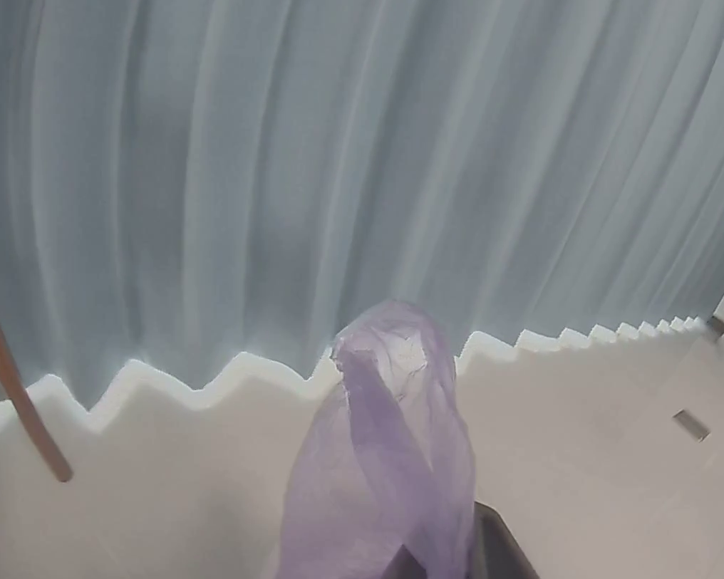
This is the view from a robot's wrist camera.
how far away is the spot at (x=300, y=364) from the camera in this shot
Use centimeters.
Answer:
It's 70.0 cm away.
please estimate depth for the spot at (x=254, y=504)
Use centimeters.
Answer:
The spot at (x=254, y=504) sits about 48.6 cm away.
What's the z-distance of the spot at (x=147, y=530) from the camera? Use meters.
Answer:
I'd say 0.418 m.
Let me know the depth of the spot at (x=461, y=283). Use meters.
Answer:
Approximately 0.763 m.
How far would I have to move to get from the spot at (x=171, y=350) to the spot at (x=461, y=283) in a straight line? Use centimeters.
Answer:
approx 56.7 cm
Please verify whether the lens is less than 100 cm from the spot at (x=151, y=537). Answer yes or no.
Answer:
yes
